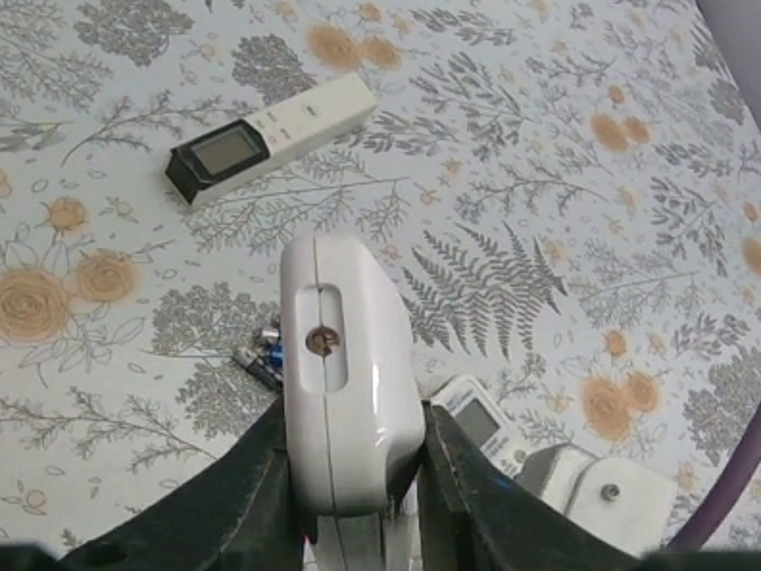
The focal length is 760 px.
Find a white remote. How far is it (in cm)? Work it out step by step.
Location: (218, 162)
Endpoints: (259, 111), (284, 163)
Span in pixels = sqrt((284 - 259)**2 + (163 - 111)**2) = 58 px
Physical span ~ 3.3 cm
Distance = focal length * physical span / span in pixels = 760 * 3.3 / 58 = 43.2 cm
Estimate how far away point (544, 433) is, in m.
0.478
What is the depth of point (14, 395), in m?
0.339
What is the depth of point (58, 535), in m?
0.325
